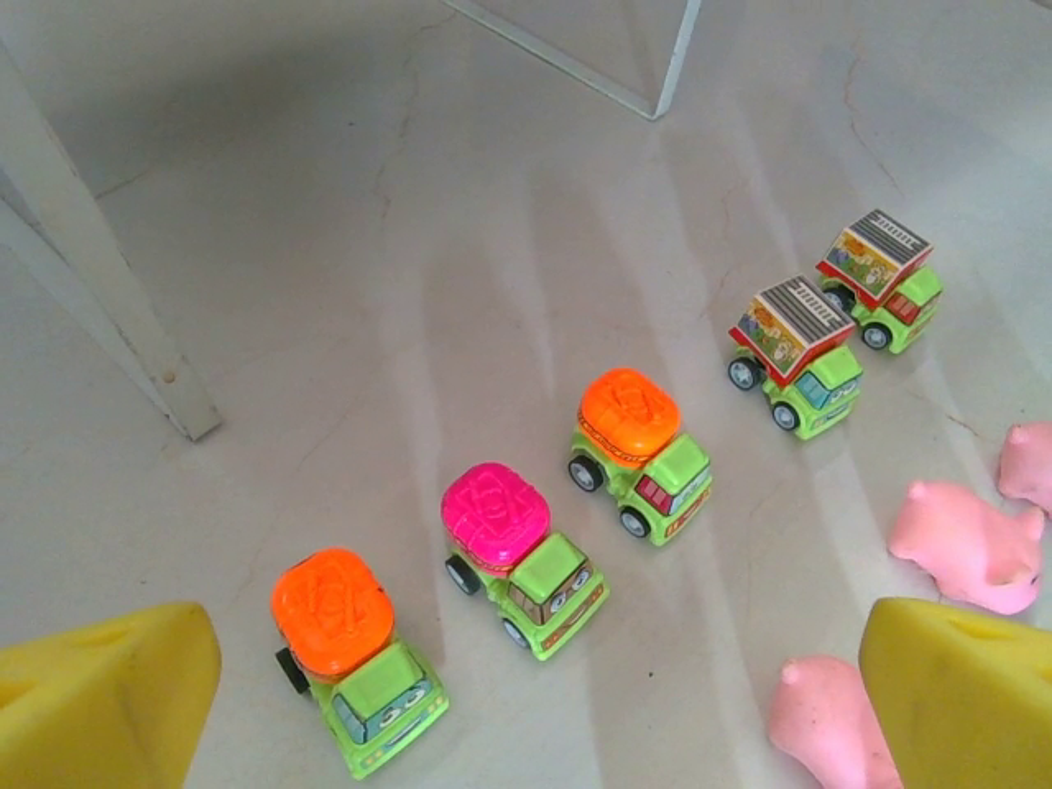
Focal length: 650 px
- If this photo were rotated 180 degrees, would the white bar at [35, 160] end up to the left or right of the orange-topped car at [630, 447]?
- right
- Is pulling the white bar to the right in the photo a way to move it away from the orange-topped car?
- no
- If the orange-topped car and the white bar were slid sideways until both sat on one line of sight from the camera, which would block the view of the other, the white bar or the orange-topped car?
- the white bar
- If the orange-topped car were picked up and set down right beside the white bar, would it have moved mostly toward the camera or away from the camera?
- toward the camera
